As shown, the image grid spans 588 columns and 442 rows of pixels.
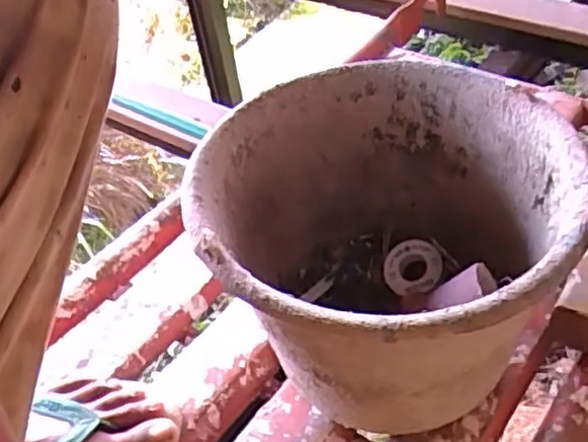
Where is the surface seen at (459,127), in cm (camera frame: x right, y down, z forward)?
(14.2, -8.0, 57.6)

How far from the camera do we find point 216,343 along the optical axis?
62.7 centimetres

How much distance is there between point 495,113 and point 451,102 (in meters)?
0.04

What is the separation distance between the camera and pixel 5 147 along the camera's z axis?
31.3 centimetres

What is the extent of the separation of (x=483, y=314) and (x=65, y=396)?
0.36 meters

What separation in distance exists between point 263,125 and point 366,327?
0.25 m

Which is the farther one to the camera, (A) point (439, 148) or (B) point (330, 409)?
(A) point (439, 148)

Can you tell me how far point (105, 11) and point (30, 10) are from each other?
0.05 meters

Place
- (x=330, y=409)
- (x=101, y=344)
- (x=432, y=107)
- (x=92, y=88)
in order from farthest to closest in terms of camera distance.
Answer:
(x=101, y=344)
(x=432, y=107)
(x=330, y=409)
(x=92, y=88)

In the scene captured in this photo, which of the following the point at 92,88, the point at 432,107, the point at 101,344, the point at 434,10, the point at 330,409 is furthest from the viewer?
the point at 434,10

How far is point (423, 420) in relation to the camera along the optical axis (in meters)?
0.51

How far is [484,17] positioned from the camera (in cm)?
118.8

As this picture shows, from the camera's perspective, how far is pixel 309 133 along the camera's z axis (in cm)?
59.8

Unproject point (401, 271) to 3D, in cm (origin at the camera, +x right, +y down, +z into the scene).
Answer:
(9.7, 4.5, 61.3)

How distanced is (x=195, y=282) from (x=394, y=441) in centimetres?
25.6

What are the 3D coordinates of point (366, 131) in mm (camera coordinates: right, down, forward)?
(66, -82, 616)

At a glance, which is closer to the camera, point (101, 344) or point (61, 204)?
point (61, 204)

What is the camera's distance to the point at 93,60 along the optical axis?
1.110 ft

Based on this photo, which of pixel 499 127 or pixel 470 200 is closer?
pixel 499 127

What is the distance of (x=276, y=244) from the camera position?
60.6cm

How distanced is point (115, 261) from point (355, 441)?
32.0 centimetres

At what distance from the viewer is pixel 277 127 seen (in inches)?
22.79

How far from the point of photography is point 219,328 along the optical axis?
64.5cm
